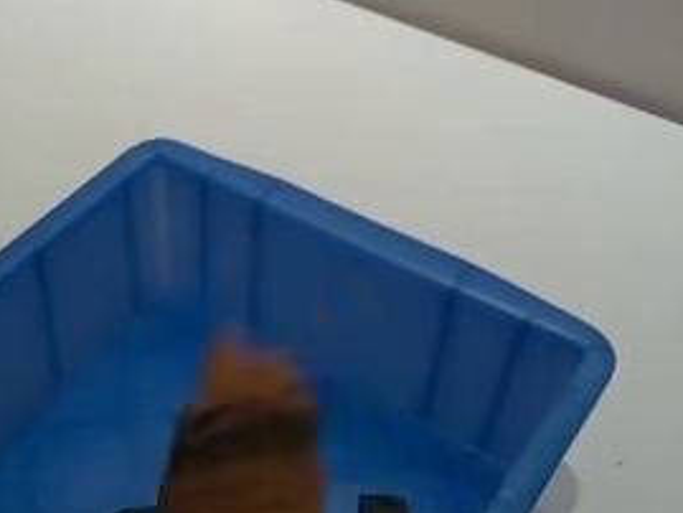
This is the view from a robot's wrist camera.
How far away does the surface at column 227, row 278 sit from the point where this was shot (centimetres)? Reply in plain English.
The surface at column 227, row 278 has a depth from the camera of 38 cm.
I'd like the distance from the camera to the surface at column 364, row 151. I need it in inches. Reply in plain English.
The depth of the surface at column 364, row 151 is 19 in.
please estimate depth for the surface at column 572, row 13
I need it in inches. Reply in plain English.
The camera is separated from the surface at column 572, row 13 by 21 in.
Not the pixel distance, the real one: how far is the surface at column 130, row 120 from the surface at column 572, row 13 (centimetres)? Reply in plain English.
A string stretched from the surface at column 130, row 120 to the surface at column 572, row 13 would measure 23 cm.
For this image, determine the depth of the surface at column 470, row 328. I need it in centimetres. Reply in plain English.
In camera coordinates, the surface at column 470, row 328 has a depth of 33 cm.
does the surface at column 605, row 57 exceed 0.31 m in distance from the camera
yes
